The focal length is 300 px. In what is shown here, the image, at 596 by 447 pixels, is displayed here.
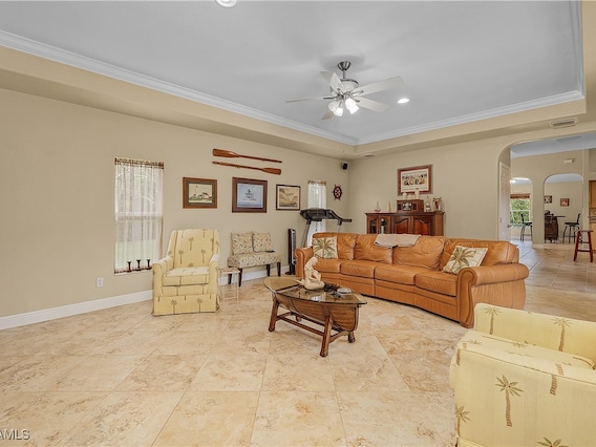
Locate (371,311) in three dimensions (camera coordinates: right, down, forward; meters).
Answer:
(0.94, 1.11, 3.77)

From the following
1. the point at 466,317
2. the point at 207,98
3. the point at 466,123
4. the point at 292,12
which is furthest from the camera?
the point at 466,123

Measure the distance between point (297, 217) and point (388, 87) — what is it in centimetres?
379

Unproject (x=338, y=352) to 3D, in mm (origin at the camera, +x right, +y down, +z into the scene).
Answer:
(361, 1150, 2659)

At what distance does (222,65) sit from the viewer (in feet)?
11.0

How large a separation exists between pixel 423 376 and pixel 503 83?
3763 mm

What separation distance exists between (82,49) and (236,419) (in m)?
3.72

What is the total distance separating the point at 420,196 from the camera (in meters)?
6.39

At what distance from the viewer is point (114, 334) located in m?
3.04

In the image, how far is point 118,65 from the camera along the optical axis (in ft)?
11.0

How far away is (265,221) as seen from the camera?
19.3 feet

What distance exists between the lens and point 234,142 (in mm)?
5313

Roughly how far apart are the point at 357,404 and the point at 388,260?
2891 millimetres

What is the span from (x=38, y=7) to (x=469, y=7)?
11.7ft

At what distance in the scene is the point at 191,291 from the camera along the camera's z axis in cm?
367

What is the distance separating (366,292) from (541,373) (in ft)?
10.6

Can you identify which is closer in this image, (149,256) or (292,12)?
(292,12)

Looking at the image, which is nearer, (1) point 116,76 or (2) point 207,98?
(1) point 116,76

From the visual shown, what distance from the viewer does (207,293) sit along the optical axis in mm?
3715

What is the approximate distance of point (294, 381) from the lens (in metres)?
2.18

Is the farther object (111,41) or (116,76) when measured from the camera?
(116,76)

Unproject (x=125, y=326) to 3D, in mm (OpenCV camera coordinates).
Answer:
(-1907, 1142, 3242)

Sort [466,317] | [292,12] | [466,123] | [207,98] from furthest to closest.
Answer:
[466,123]
[207,98]
[466,317]
[292,12]
